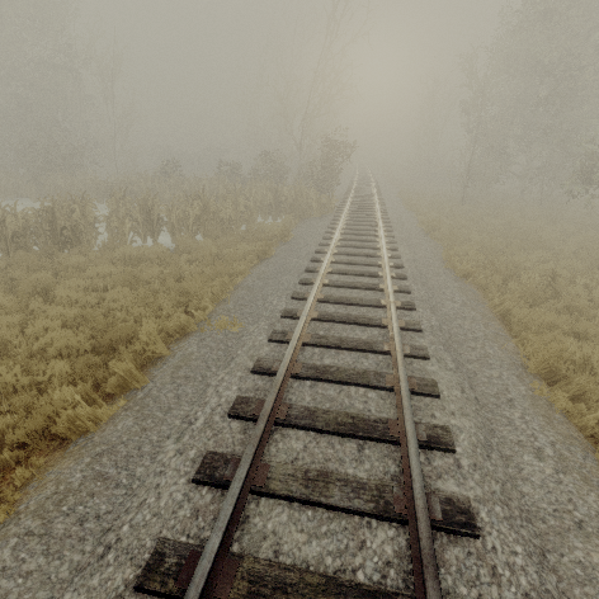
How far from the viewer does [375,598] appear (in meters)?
2.76

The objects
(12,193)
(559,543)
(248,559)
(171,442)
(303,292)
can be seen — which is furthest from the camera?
(12,193)

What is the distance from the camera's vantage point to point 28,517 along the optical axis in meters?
3.37

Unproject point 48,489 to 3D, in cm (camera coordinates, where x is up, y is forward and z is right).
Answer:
(-186, 372, -246)

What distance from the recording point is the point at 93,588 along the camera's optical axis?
8.94 feet

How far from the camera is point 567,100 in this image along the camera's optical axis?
22.5m

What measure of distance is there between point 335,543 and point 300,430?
1415 mm

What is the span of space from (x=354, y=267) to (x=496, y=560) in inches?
329

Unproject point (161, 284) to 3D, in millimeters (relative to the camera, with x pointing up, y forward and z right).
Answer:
(359, 10171, -3542)

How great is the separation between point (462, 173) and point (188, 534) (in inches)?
1062

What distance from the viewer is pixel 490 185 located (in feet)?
87.6

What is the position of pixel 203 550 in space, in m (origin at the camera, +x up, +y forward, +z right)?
(-1.81, 2.80, -0.70)

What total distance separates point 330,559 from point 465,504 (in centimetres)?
134

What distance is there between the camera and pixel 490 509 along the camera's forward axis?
3655 mm

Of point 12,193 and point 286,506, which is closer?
point 286,506

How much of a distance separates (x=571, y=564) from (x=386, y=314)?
497 cm

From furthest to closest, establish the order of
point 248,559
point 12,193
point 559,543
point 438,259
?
1. point 12,193
2. point 438,259
3. point 559,543
4. point 248,559

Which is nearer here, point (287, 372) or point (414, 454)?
point (414, 454)

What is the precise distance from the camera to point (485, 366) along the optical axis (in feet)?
21.3

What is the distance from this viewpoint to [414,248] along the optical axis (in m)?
14.2

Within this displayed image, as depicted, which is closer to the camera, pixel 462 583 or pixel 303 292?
pixel 462 583

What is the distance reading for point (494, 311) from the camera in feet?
30.7
